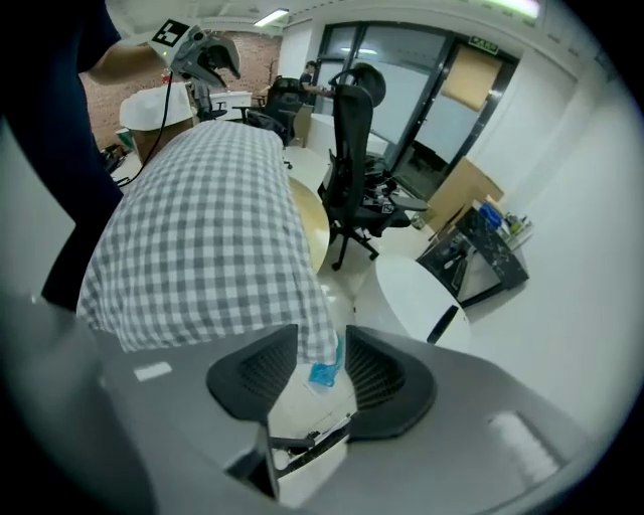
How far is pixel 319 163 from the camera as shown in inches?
86.05

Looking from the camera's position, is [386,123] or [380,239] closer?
[380,239]

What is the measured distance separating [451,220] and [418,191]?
3.528 ft

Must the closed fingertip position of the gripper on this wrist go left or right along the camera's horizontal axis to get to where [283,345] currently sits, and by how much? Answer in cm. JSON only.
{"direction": "left", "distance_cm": 2.1}

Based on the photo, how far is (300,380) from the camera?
0.723m

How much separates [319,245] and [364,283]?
0.542m

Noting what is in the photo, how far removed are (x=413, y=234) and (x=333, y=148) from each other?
1.759 m

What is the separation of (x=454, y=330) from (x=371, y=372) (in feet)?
2.559

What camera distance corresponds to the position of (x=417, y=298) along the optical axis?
634 mm

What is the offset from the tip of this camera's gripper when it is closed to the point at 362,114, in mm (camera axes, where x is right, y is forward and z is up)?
(133, 269, 495)

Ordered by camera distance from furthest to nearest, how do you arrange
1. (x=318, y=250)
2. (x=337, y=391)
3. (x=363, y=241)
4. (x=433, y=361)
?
(x=363, y=241), (x=337, y=391), (x=318, y=250), (x=433, y=361)

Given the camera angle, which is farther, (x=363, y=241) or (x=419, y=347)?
(x=363, y=241)

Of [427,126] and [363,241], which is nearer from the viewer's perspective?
[363,241]

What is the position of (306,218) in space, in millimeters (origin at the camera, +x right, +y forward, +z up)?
(-49, 432, 99)

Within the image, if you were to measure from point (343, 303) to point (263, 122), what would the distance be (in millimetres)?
1783

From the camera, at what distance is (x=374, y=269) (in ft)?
2.404

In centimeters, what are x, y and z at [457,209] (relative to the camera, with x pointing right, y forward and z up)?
(167.9, 149.9, 53.9)

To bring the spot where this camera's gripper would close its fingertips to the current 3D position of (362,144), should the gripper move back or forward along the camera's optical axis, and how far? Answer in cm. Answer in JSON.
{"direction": "forward", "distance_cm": 36.6}

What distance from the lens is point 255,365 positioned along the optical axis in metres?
0.068

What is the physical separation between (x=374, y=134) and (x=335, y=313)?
2.865 m

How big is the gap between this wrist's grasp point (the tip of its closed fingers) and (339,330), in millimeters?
947

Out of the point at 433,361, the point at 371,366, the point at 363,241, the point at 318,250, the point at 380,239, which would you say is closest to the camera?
the point at 433,361

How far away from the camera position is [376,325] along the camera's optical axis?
2.292 feet

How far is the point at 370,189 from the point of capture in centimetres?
82.4

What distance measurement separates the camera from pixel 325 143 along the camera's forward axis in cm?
217.0

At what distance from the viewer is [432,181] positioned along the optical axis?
1933mm

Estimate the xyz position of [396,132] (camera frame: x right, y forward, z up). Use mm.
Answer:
(1177, 1905, 1926)
